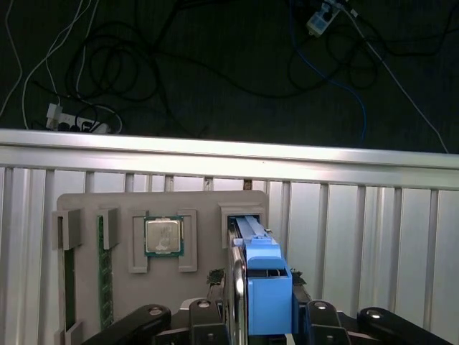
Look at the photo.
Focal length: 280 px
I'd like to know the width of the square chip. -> 3.5 centimetres.
